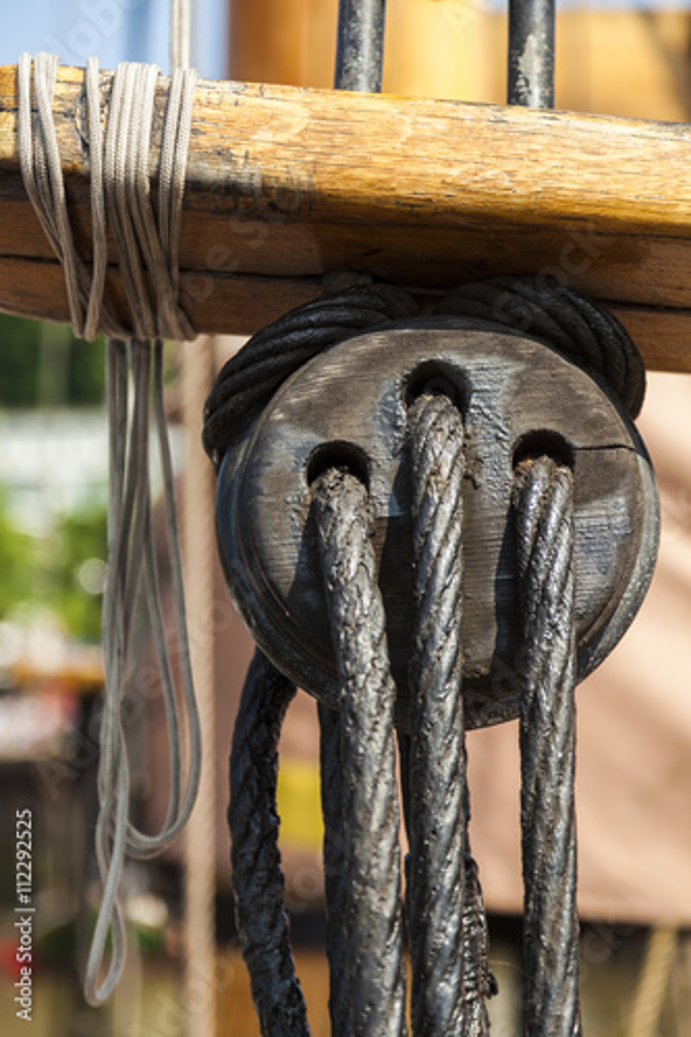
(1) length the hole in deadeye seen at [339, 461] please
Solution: ~2.4 centimeters
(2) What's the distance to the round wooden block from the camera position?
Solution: ~71.3 centimeters
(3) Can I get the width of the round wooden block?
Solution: ~17.6 centimeters
